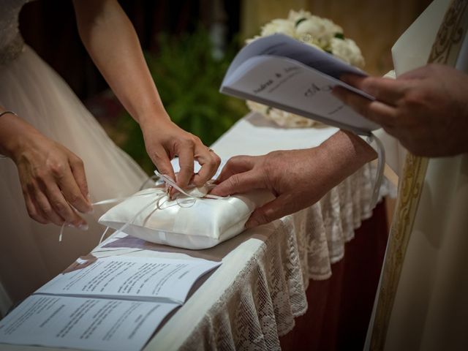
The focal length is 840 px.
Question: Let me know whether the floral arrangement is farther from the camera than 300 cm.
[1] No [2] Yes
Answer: [1] No

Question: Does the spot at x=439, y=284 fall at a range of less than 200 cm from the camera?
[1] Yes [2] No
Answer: [1] Yes

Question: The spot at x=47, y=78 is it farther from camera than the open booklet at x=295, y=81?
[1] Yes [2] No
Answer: [1] Yes

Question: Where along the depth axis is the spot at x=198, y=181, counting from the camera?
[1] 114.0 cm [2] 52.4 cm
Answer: [1] 114.0 cm

